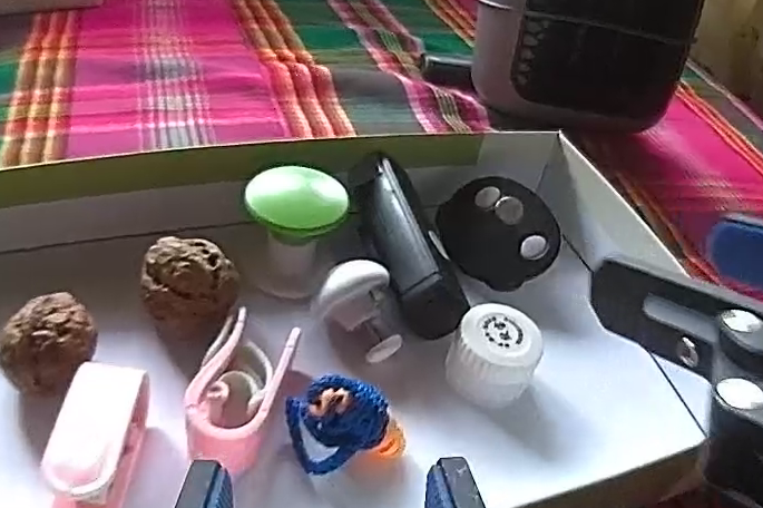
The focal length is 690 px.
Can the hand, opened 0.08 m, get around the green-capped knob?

Yes

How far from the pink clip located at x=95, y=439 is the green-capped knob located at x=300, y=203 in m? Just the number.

0.098

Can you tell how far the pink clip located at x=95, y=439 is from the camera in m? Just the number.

0.150

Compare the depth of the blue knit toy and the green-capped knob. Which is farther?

green-capped knob

